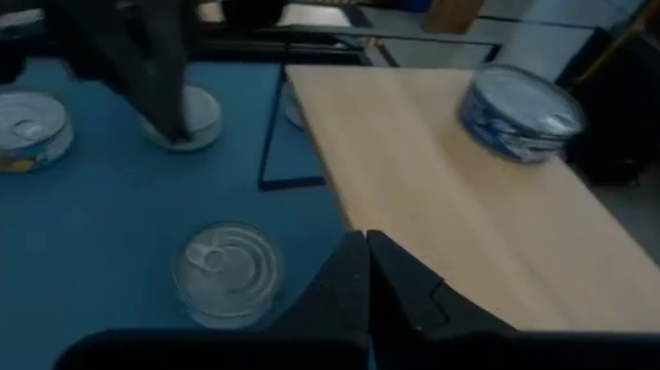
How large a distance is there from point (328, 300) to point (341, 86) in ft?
0.85

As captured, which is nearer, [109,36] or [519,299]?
[109,36]

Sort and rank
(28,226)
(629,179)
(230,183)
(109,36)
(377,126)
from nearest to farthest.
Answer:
(109,36), (377,126), (28,226), (230,183), (629,179)

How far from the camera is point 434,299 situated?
68 millimetres

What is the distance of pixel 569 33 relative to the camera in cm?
325.5

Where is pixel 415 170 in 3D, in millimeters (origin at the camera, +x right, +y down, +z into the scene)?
(56, -9, 265)

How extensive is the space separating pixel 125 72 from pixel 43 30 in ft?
0.17

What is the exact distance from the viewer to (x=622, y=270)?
25.2 centimetres

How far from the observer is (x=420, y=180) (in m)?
0.26

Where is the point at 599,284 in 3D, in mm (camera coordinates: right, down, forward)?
(161, 60, 238)

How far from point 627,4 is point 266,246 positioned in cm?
432.5

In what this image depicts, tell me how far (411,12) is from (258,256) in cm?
314.8

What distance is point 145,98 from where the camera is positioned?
0.18 meters

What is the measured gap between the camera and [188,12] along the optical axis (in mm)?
201

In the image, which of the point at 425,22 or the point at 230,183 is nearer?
the point at 230,183

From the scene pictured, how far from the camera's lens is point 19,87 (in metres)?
0.42

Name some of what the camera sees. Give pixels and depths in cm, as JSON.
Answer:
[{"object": "mat", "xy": [318, 217], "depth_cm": 40.5}]

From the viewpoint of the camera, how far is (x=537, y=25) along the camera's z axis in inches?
127.34
